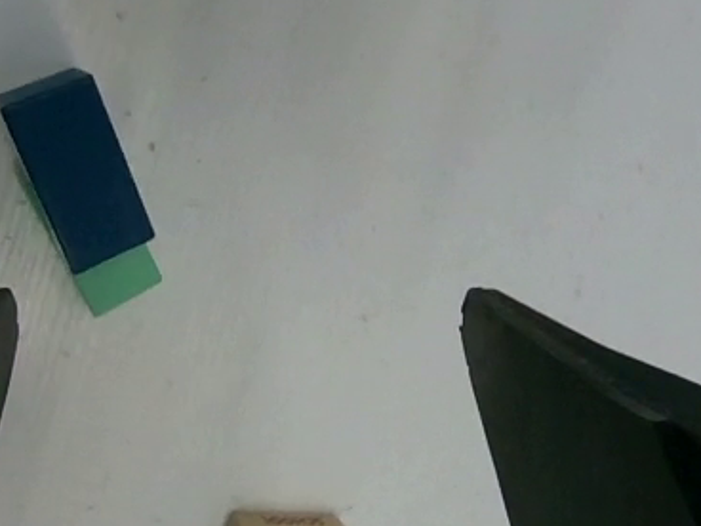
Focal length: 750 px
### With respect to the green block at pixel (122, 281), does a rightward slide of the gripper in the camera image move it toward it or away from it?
Away from it

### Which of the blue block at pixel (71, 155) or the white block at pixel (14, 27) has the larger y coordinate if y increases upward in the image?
The white block

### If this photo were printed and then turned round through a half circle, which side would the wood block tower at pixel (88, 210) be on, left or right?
Right

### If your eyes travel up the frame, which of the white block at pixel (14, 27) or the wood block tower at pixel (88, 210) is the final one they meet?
The white block

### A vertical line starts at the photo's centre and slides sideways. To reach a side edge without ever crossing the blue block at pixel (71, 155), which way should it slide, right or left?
Right

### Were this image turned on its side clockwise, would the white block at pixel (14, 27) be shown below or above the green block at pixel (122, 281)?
Above

